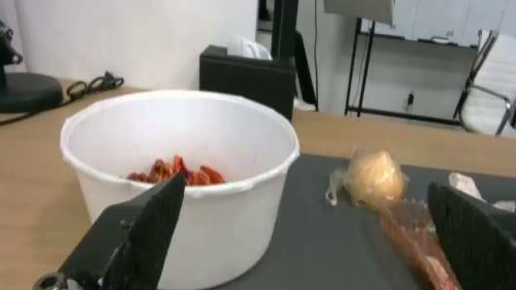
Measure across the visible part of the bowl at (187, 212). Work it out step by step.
Real size ≈ 22.3 cm
Edge pixels: (173, 90), (196, 289)
Size in the image = sqrt((196 - 173)^2 + (289 - 90)^2) = 200 px
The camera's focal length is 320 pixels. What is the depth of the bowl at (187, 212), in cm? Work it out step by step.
Depth = focal length * real size / size in the image = 320 * 22.3 / 200 = 35.7 cm
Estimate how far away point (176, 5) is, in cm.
72.2
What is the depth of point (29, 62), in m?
0.751
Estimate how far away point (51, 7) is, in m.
0.714
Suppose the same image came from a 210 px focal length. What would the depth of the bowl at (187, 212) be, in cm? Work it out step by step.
Depth = focal length * real size / size in the image = 210 * 22.3 / 200 = 23.4 cm
